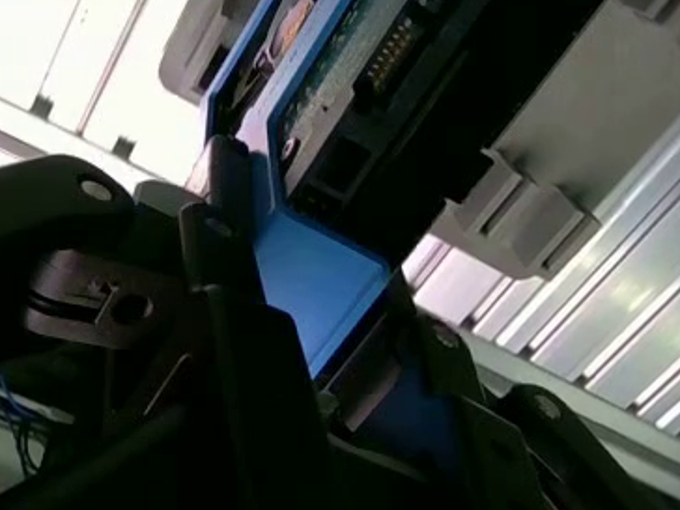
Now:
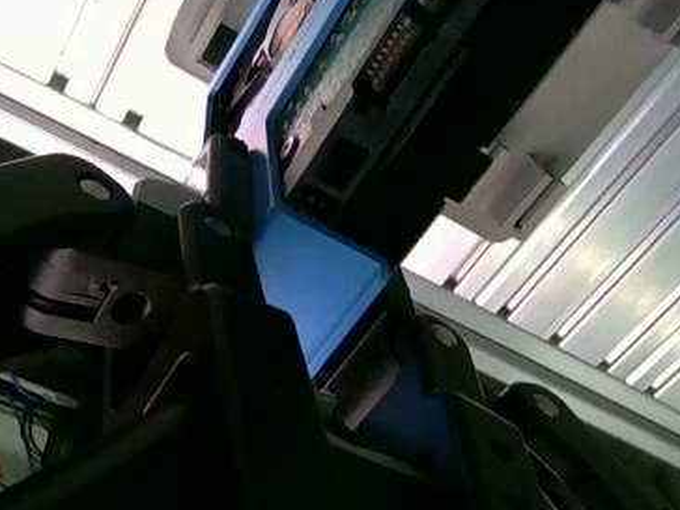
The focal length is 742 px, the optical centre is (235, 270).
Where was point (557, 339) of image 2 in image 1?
[583, 380]
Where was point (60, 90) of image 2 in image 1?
[44, 117]
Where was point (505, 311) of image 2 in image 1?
[527, 350]
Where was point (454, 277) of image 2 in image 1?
[474, 316]
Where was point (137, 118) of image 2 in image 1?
[128, 146]
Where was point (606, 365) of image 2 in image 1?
[635, 407]
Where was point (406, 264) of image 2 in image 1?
[420, 302]
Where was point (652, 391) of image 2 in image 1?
out of view
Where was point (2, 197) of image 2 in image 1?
on the gripper
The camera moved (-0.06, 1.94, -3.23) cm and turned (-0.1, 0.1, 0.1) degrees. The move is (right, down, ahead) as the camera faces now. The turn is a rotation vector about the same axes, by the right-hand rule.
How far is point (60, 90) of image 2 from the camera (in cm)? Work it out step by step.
Same point in image 1: (44, 117)
Lens distortion: small
With the camera's turn undone = (44, 117) rotated by (0.1, -0.1, -0.1) degrees = (42, 116)
Shift in y = 116 - 90 = 26 px
Pixels from centre = 116 - 270 = -154 px
Depth = (focal length * move down - pixels from centre * move ahead) / shift = (742 * 1.94 - (-154) * (-3.23)) / 26 = (1439.48 - 497.42) / 26 = 942.06 / 26 = 36.2 cm
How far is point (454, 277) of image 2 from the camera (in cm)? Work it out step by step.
Same point in image 1: (474, 316)
Lens distortion: small
With the camera's turn undone = (474, 316) rotated by (0.1, -0.1, -0.1) degrees = (473, 314)
Shift in y = 314 - 277 = 37 px
Pixels from centre = 314 - 270 = 44 px
Depth = (focal length * move down - pixels from centre * move ahead) / shift = (742 * 1.94 - 44 * (-3.23)) / 37 = (1439.48 - (-142.12)) / 37 = 1581.6 / 37 = 42.7 cm
